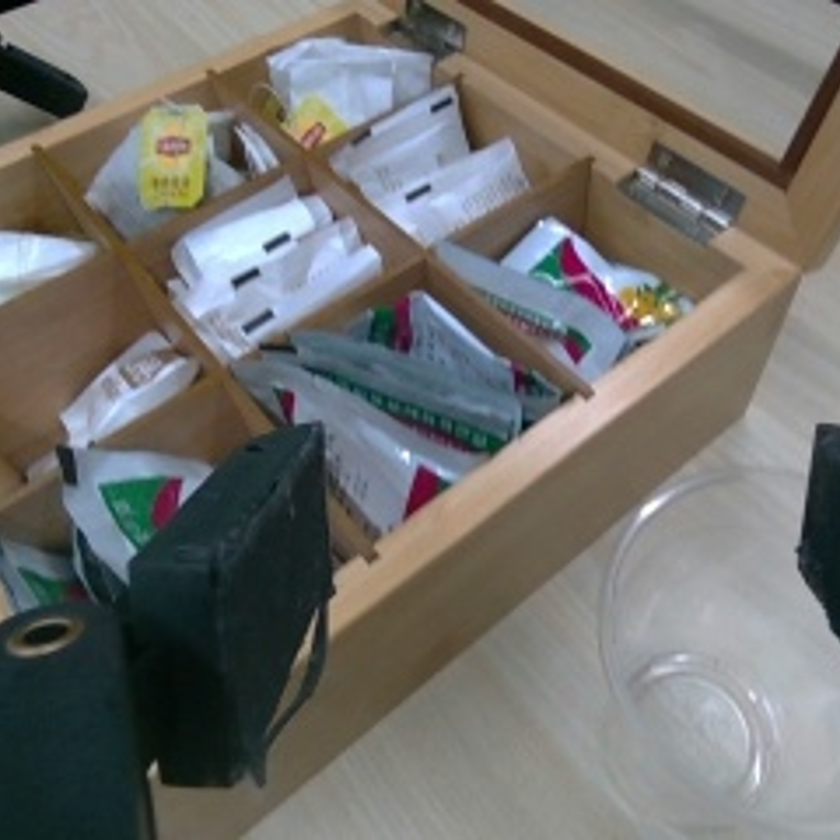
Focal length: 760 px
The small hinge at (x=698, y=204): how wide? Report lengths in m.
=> 0.018 m
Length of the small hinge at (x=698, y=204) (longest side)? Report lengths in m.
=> 0.035 m
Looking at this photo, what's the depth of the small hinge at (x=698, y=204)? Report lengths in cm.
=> 24.3 cm
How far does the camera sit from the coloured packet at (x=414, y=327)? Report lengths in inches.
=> 8.9 in
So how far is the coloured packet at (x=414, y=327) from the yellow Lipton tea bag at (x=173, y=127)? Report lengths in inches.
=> 4.3 in
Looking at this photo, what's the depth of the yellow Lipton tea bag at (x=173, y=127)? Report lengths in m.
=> 0.249 m
